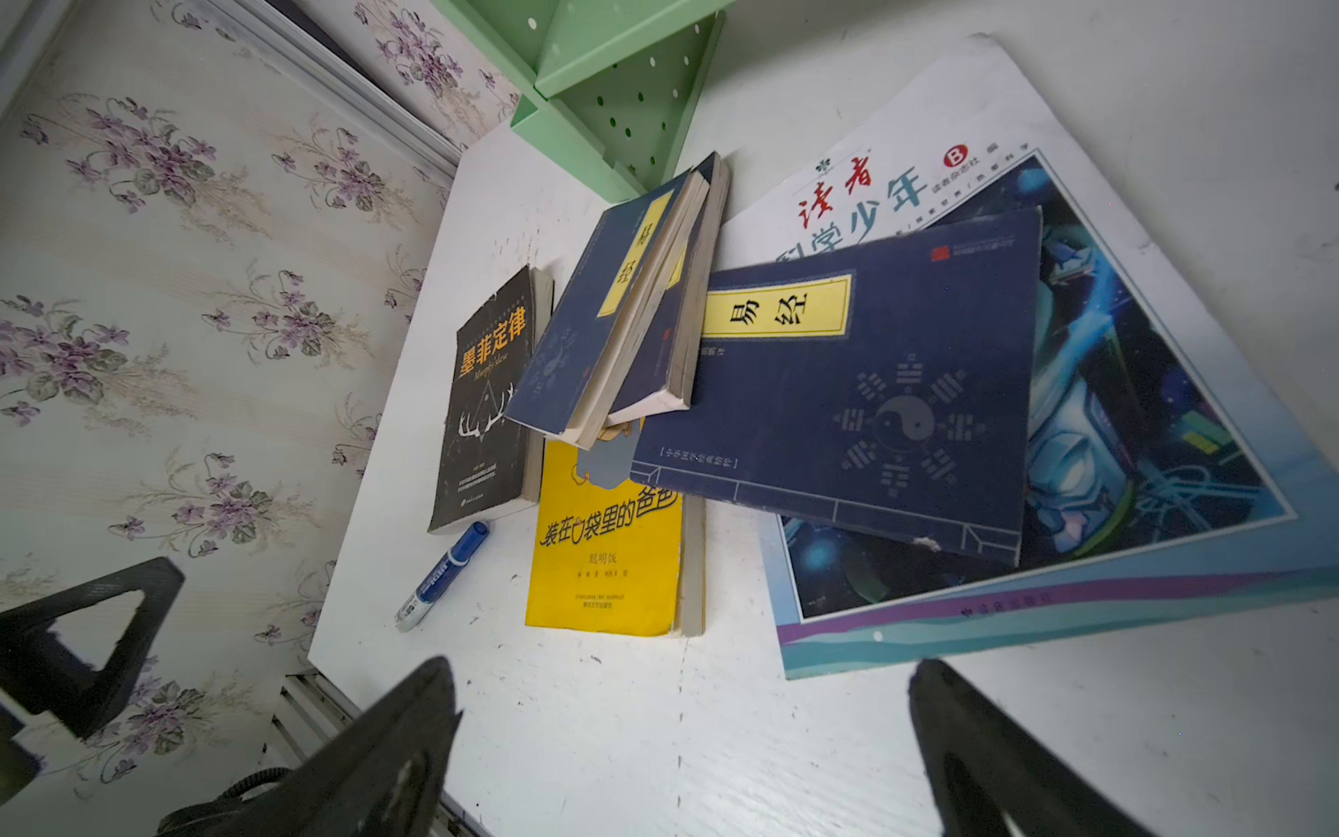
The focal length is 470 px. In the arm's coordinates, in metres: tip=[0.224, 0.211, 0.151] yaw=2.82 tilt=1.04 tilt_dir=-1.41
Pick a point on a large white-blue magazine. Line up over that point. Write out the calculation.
Large white-blue magazine: pixel (1123, 405)
Where the gripper would land: (884, 652)
Error right in the picture ≈ 0.099 m
Error up in the picture ≈ 0.076 m
Picture right, in the arm's axes = (cos(yaw), sin(yaw)) = (cos(2.82), sin(2.82)) = (-0.949, 0.316)
Picture up, in the arm's axes = (-sin(yaw), cos(yaw)) = (-0.316, -0.949)
Move = error right × picture right + error up × picture up = 0.099 × (-0.949, 0.316) + 0.076 × (-0.316, -0.949) = (-0.118, -0.041) m
New position = tip + move = (0.224, 0.211) + (-0.118, -0.041) = (0.106, 0.170) m
Distance to move = √((-0.118)² + (-0.041)²) = 0.125 m
Lined up already (within 0.02 m)? 0.125 ≥ 0.02, so no
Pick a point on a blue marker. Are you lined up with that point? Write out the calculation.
Blue marker: pixel (443, 572)
Where the gripper would land: (884, 652)
Error right in the picture ≈ -0.352 m
Error up in the picture ≈ 0.053 m
Picture right, in the arm's axes = (cos(yaw), sin(yaw)) = (cos(2.82), sin(2.82)) = (-0.949, 0.316)
Picture up, in the arm's axes = (-sin(yaw), cos(yaw)) = (-0.316, -0.949)
Move = error right × picture right + error up × picture up = -0.352 × (-0.949, 0.316) + 0.053 × (-0.316, -0.949) = (0.317, -0.162) m
New position = tip + move = (0.224, 0.211) + (0.317, -0.162) = (0.541, 0.049) m
Distance to move = √(0.317² + (-0.162)²) = 0.356 m
Lined up (within 0.02 m)? 0.356 ≥ 0.02, so no
